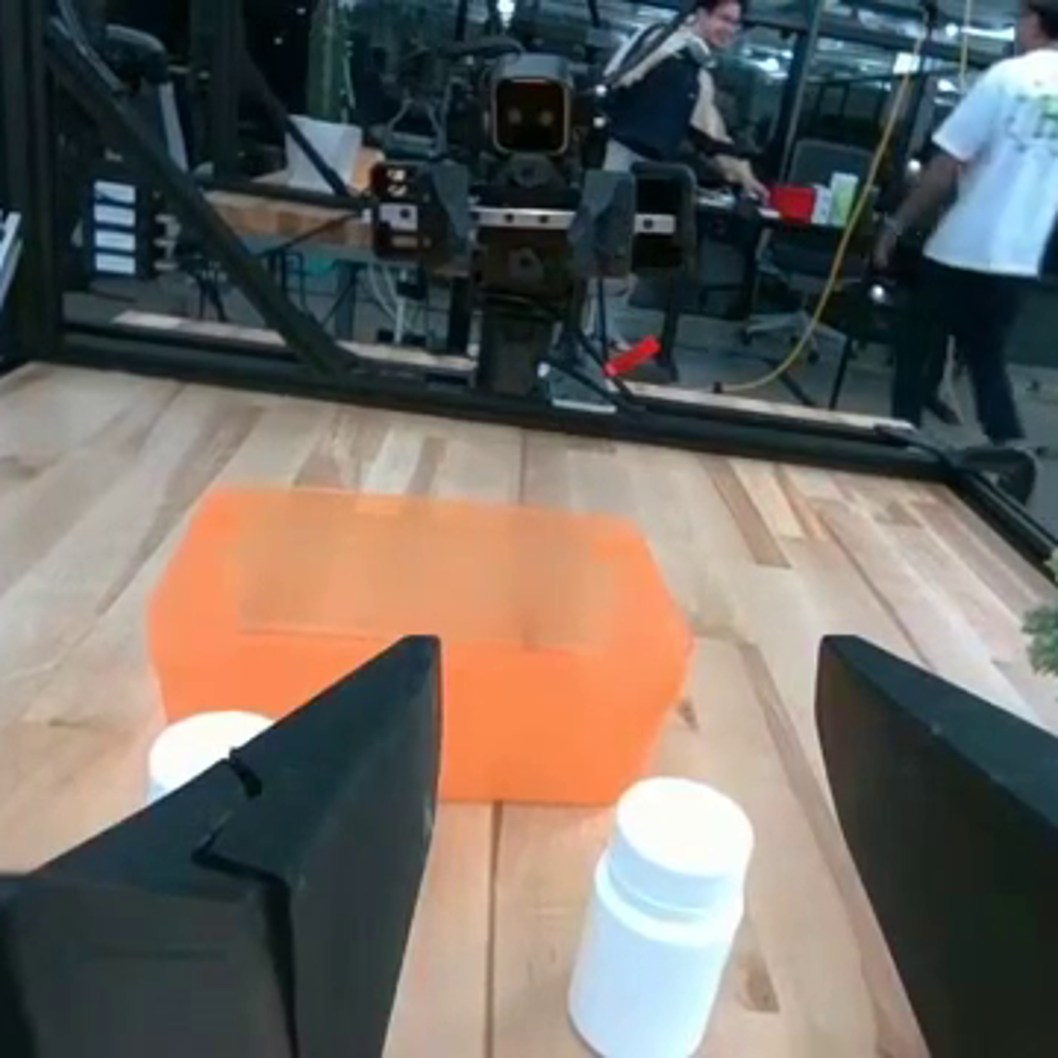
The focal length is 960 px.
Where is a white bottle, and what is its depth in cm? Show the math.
Pixel: (668, 877)
Edge pixels: (592, 906), (732, 937)
Apparent size = √((732 - 592)² + (937 - 906)²) = 143 px
True size ≈ 3.6 cm
Depth = focal length × true size / apparent size = 960 × 3.6 / 143 = 24.2 cm
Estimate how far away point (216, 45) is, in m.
1.924
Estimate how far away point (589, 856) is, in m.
0.328
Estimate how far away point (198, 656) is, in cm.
30.0
